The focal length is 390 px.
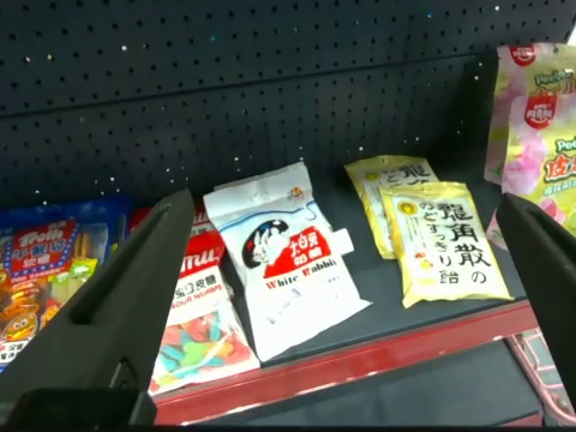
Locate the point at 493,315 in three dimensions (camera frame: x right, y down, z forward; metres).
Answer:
(0.248, 0.119, 0.452)

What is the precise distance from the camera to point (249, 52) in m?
0.480

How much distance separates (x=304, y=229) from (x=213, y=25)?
256mm

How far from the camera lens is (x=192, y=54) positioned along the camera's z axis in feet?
1.544

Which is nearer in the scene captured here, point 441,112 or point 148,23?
point 148,23

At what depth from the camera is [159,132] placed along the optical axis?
20.66 inches

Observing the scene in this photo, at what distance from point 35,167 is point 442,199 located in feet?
1.768

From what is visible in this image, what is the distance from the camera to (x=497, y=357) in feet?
2.618

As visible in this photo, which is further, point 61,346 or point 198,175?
point 198,175

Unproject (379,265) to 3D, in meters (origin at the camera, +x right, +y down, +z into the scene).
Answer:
(0.118, 0.065, 0.497)

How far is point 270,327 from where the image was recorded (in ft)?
1.423

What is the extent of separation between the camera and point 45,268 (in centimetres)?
48.1

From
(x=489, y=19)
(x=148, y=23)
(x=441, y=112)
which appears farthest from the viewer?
(x=441, y=112)

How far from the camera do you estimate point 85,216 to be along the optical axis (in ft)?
1.767

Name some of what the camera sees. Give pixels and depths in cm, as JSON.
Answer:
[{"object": "snack bags", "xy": [283, 270], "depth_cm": 45.9}]

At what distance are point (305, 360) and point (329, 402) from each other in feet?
1.315

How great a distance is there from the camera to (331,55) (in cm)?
50.2

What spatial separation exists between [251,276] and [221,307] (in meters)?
0.047
